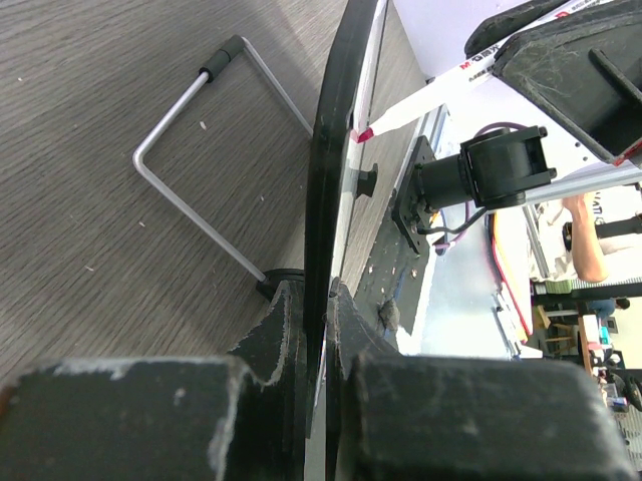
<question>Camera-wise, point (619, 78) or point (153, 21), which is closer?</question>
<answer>Point (619, 78)</answer>
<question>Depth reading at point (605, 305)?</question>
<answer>2.863 m</answer>
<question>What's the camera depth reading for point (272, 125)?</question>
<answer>0.301 m</answer>
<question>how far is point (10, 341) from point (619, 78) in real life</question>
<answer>0.249 m</answer>
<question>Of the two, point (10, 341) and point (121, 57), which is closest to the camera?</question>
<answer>Point (10, 341)</answer>
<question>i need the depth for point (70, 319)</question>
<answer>0.164 m</answer>
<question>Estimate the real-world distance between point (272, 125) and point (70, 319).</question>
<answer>0.196 m</answer>
